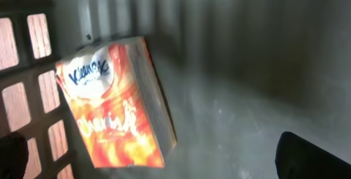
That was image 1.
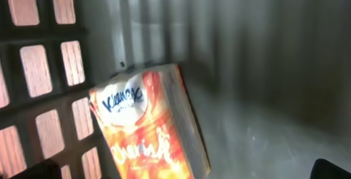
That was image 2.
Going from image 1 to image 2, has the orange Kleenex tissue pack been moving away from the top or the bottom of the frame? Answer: The top.
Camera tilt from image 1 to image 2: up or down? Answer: Up.
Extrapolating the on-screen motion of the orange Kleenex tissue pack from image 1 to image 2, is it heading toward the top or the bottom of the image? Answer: The bottom.
